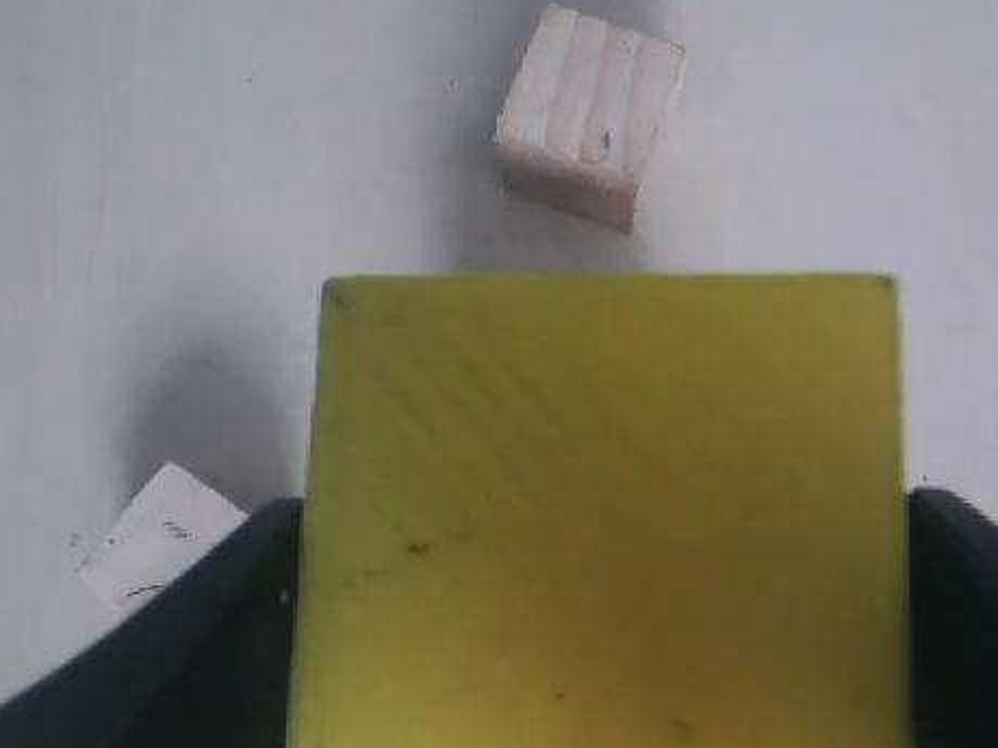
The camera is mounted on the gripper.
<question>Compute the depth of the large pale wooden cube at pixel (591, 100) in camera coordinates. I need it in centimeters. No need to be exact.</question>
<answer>34 centimeters from the camera.</answer>
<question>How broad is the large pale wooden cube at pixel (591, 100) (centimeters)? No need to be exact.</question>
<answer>I'd estimate 5 centimeters.</answer>
